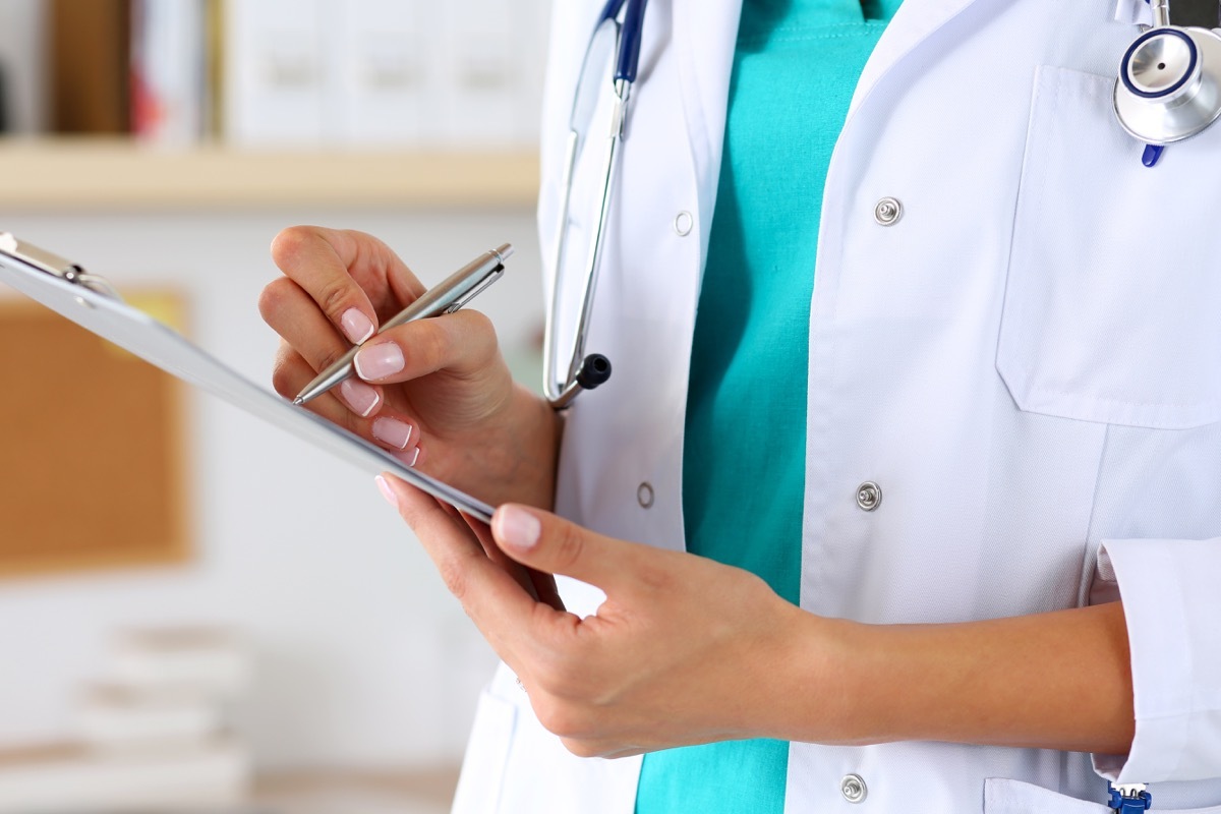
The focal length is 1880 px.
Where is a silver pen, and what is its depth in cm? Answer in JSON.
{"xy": [417, 311], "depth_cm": 88.6}
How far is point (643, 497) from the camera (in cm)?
94.9
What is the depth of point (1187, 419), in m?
0.810
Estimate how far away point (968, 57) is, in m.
0.846
